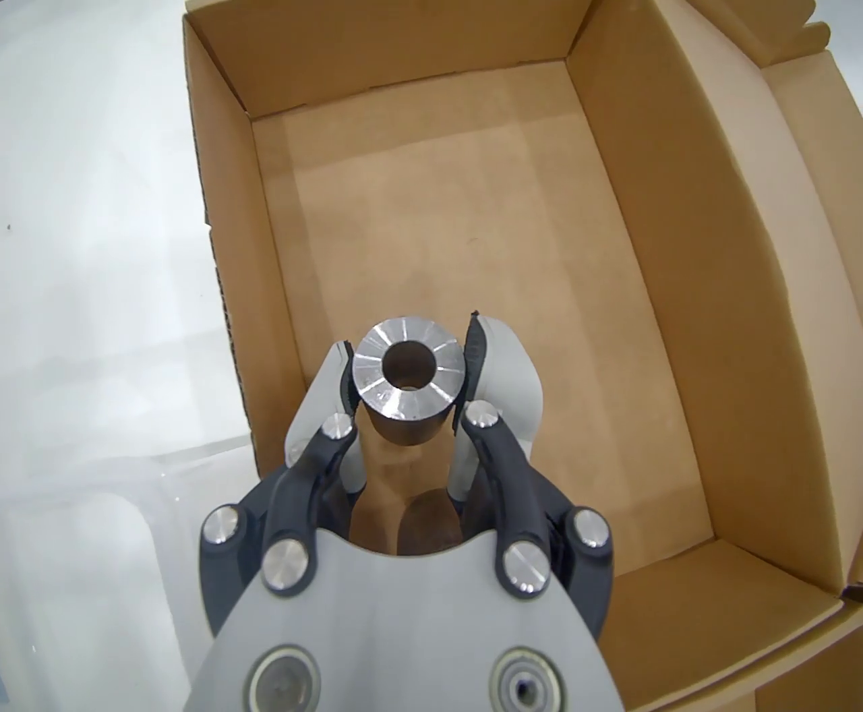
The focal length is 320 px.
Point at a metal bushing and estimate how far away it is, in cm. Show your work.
Position in the image: (400, 406)
Opposite edges: (355, 352), (453, 402)
Size in the image = sqrt((453 - 355)^2 + (402 - 352)^2) = 110 px
Actual size: about 3.7 cm
Depth = focal length * actual size / size in the image = 320 * 3.7 / 110 = 10.8 cm
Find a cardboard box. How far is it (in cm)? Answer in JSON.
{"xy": [603, 176], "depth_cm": 18.6}
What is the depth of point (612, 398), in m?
0.173
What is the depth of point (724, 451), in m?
0.153
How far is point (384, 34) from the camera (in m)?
0.157
